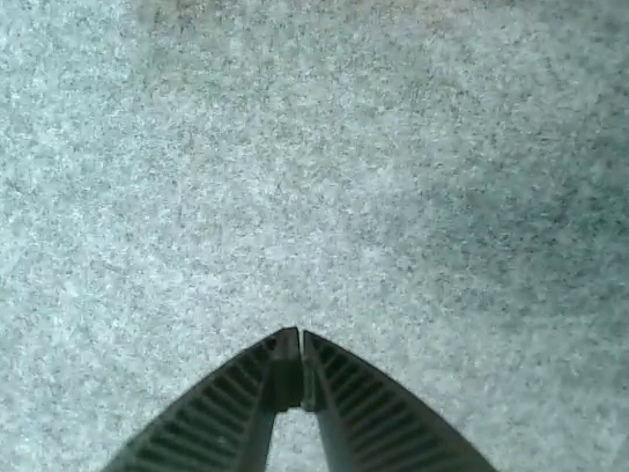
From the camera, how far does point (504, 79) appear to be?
190mm

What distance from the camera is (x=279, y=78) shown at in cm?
20.8

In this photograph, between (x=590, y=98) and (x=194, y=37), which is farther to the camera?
(x=194, y=37)

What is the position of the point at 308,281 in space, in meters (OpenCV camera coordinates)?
(-0.003, 0.019, 0.210)

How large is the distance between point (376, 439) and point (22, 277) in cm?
20.4

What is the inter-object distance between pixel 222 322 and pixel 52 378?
0.282 ft

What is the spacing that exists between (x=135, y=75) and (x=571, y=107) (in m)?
0.170

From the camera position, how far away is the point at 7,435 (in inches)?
9.64

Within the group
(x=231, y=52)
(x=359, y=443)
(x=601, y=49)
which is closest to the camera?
(x=359, y=443)

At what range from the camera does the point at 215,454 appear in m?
0.088

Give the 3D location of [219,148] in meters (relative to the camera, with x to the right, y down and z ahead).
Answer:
(-0.039, -0.035, 0.215)

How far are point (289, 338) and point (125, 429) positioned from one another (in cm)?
14.3

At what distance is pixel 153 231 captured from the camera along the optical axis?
0.732ft

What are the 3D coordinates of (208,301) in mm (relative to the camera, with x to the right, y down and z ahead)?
(-44, 27, 220)

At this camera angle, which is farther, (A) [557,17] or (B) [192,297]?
(B) [192,297]

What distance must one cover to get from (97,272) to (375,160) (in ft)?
0.423

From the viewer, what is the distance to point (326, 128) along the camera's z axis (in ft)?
0.673

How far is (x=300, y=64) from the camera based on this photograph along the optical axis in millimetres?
206

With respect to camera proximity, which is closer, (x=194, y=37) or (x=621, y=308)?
(x=621, y=308)

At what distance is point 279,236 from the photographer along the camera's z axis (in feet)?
0.695

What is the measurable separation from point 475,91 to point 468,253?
6.0 centimetres

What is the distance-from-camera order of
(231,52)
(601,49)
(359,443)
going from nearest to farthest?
(359,443)
(601,49)
(231,52)

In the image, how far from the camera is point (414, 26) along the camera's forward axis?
195 millimetres
